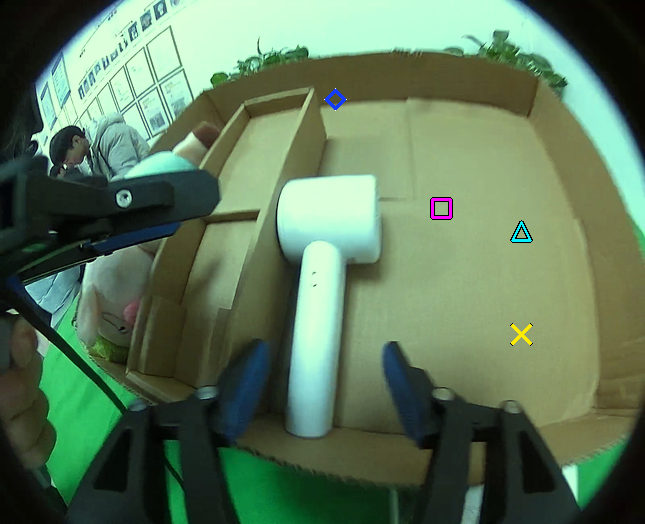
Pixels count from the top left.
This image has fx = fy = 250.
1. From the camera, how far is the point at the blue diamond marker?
251 millimeters.
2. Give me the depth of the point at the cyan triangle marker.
146 millimeters.
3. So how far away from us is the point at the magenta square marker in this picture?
170 millimeters.
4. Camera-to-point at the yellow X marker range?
124 millimeters.
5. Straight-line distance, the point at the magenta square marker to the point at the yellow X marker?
110 millimeters.
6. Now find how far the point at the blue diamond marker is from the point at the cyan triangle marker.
255 millimeters.
